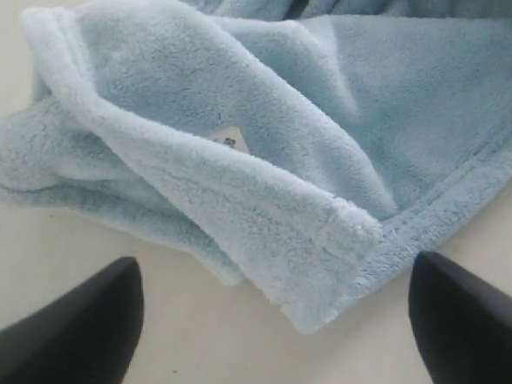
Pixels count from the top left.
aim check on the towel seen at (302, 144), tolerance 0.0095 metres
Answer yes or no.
no
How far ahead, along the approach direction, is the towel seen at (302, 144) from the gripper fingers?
11.6 centimetres
